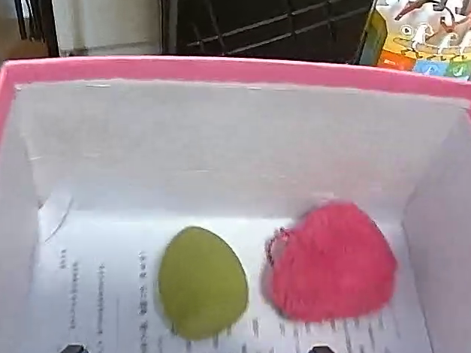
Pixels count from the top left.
Suppose the green egg-shaped soft toy located at (203, 283) gets towed away from the fluffy pink heart located at (333, 262). Which side of the green egg-shaped soft toy located at (203, 283) is at the back, left or right?
A) left B) right
B) right
Once the image is turned upside down by a half-turn rotation, is the fluffy pink heart located at (333, 262) on the right or left of the green egg-shaped soft toy located at (203, 283)?
A) left B) right
A) left
